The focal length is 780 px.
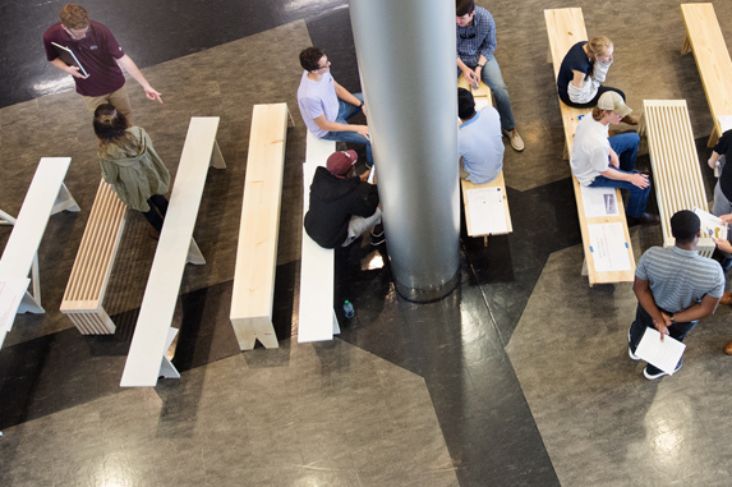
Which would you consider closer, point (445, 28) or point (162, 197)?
point (445, 28)

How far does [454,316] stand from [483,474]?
3.58ft

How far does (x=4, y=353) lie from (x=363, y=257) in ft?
8.14

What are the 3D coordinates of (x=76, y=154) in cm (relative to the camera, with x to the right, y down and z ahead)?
(-236, -78, 689)

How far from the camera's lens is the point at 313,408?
17.4ft

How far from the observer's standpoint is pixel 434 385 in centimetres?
528

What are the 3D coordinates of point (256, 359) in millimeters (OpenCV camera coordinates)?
(-701, 755, 5585)

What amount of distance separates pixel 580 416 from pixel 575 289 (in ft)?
3.02

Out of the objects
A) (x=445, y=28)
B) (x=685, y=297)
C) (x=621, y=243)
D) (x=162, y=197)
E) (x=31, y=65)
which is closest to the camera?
(x=445, y=28)

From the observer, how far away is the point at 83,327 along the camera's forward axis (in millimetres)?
5777

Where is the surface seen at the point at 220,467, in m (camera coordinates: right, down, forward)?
(-0.85, 1.34, 5.21)

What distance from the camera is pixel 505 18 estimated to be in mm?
7151

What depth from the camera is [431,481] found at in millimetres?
4955

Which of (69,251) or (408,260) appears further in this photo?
(69,251)

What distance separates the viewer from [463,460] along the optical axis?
4.99 m

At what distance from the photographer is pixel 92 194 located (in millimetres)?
6607

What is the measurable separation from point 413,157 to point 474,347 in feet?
5.44

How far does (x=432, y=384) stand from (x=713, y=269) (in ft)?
6.64

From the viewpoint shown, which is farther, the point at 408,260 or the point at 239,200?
the point at 239,200

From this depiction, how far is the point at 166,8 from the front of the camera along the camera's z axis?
789cm

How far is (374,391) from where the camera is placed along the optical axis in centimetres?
533

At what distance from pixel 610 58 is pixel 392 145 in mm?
2045

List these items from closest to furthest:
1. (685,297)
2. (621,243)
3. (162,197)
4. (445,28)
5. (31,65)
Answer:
1. (445,28)
2. (685,297)
3. (621,243)
4. (162,197)
5. (31,65)
